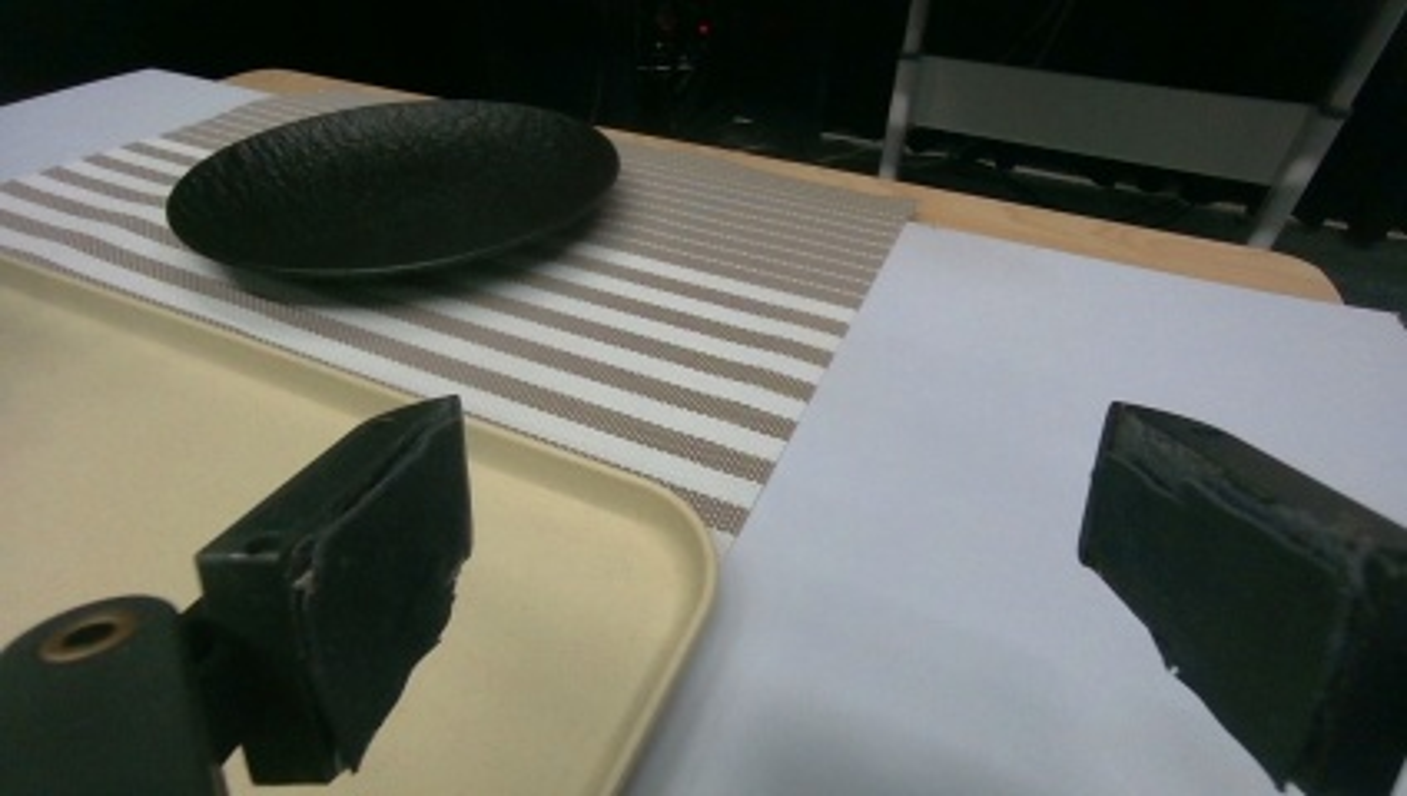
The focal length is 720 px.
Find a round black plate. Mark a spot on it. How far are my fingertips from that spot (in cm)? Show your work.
Where the fingertips would meet: at (759, 439), depth: about 11.2 cm
Round black plate: at (406, 187), depth: about 37.3 cm
Forward = object depth - fingertip depth = 37.3 - 11.2 = 26.1 cm
Right of the fingertips: about -16.2 cm
Down from the fingertips: about -11.5 cm
Straight-line distance = sqrt(forward^2 + right^2 + down^2) = sqrt(26.1^2 + (-16.2)^2 + (-11.5)^2) = 32.8 cm
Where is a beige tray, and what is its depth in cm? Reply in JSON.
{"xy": [164, 419], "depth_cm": 24.0}
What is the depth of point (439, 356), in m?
0.275
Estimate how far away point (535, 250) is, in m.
0.341
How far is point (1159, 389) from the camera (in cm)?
26.9
